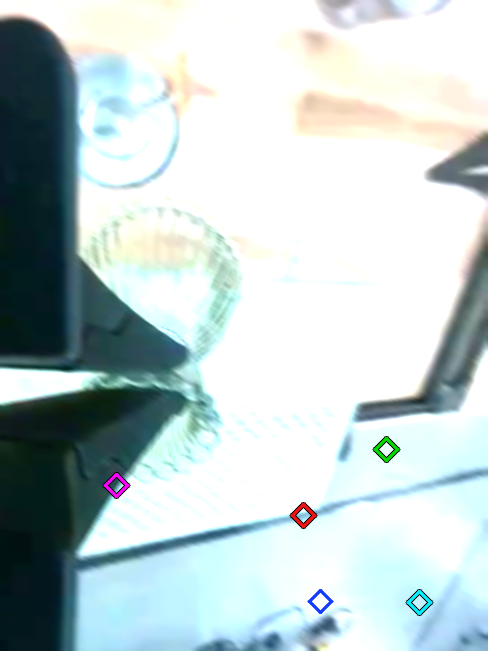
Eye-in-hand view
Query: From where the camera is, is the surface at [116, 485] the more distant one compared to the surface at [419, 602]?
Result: Nope
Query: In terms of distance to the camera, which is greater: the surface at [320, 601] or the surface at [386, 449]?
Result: The surface at [320, 601].
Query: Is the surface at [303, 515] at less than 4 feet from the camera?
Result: Nope
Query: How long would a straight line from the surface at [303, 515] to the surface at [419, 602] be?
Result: Estimated: 6.2 feet.
